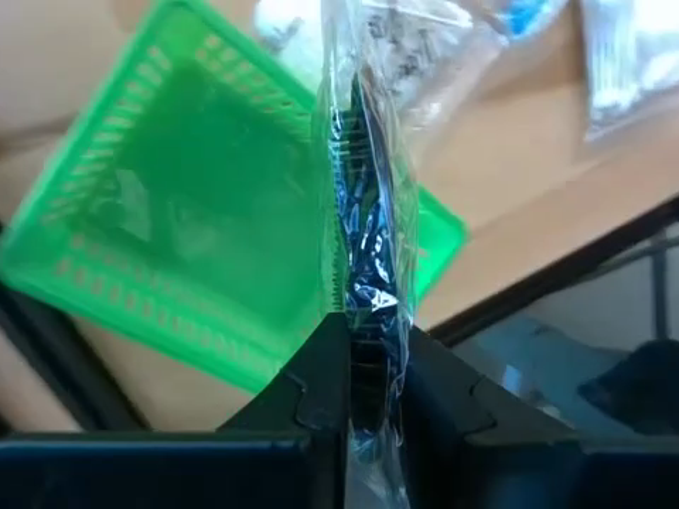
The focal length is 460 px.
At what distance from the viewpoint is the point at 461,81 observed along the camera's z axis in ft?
0.790

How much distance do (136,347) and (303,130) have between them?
13.9cm

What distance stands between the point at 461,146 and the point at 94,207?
189mm

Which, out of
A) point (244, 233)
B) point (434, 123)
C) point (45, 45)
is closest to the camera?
point (45, 45)

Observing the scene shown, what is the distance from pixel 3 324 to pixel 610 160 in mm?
351

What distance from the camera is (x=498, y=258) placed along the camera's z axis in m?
0.295

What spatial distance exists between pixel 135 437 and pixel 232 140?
0.617 ft

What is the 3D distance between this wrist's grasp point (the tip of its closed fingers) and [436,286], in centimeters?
18.4

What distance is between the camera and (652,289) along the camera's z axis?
355mm

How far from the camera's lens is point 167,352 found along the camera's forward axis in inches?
7.02

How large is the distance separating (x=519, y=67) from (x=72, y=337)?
269 millimetres

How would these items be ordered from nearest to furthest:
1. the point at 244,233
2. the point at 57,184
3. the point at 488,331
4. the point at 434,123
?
the point at 57,184
the point at 244,233
the point at 434,123
the point at 488,331

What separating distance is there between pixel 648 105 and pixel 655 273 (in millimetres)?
135

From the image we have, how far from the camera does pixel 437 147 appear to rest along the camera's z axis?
252mm

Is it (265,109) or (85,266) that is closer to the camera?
(85,266)

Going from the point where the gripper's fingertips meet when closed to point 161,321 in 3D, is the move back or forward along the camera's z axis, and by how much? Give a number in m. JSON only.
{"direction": "forward", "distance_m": 0.082}

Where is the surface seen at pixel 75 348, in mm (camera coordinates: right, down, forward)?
(-127, 45, 214)

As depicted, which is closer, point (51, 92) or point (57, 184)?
point (57, 184)

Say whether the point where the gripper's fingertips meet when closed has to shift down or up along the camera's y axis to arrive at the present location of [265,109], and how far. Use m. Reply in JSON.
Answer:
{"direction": "up", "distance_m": 0.084}

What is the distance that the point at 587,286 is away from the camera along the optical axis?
33.0 cm

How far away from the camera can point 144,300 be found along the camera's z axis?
196 millimetres

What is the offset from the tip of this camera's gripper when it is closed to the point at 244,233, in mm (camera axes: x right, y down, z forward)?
(-52, -30, 114)

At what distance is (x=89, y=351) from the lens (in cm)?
22.4

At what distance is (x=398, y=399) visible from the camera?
0.264 ft

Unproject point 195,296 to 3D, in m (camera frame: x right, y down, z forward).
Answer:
(-0.070, 0.020, 0.220)

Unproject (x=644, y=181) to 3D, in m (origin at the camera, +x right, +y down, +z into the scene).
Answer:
(0.205, -0.049, 0.315)

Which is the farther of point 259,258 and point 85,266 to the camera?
point 259,258
